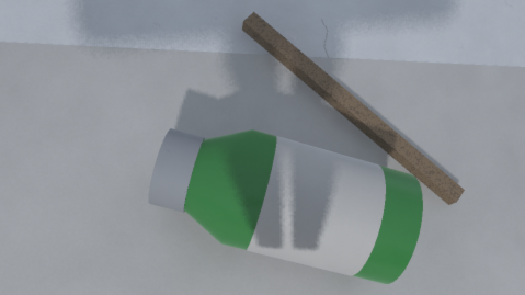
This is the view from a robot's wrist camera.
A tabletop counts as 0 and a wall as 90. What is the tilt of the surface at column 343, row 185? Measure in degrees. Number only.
10

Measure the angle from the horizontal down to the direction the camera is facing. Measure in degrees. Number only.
68

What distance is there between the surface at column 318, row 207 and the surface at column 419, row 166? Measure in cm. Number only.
7.9

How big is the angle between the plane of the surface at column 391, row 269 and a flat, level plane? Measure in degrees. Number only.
57

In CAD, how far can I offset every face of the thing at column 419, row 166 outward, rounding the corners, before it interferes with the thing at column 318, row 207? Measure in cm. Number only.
2.1

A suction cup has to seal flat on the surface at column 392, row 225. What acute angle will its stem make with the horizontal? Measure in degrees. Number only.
76

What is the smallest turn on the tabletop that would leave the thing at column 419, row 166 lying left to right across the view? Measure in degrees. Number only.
40

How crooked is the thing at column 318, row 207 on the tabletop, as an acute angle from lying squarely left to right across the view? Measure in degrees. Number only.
13

